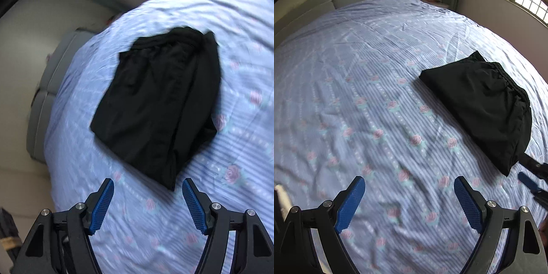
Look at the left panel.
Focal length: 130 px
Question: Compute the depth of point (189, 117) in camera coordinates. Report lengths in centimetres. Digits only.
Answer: 15.8

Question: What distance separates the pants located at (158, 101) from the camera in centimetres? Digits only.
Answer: 20.3

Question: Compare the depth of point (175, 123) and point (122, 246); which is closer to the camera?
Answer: point (175, 123)

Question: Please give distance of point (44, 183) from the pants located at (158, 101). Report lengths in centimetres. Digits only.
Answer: 217.7

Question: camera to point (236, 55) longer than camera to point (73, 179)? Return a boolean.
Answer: false

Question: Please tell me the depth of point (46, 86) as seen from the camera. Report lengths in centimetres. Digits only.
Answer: 124.7

